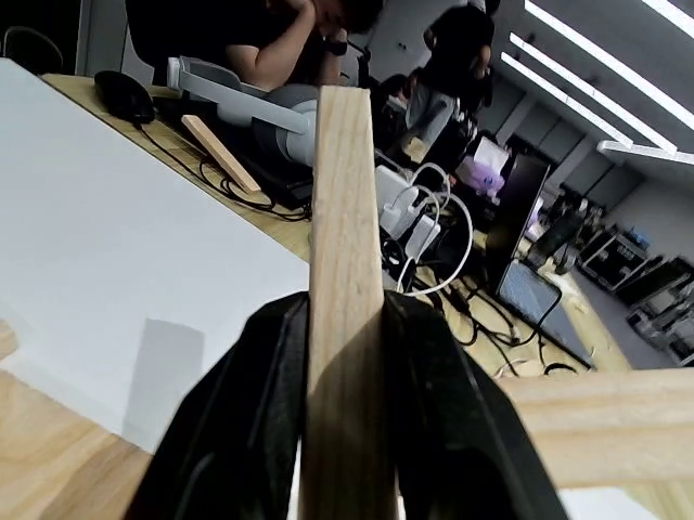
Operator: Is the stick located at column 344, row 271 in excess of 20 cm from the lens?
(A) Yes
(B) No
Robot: B
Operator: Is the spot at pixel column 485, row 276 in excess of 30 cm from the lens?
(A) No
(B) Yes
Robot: B
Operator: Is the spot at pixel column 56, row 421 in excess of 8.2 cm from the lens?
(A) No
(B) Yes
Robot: B
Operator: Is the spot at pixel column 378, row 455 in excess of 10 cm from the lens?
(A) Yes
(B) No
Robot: B
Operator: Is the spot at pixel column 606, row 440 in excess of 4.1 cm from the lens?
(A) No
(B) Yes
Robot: B
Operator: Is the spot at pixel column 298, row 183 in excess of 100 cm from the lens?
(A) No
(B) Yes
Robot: A
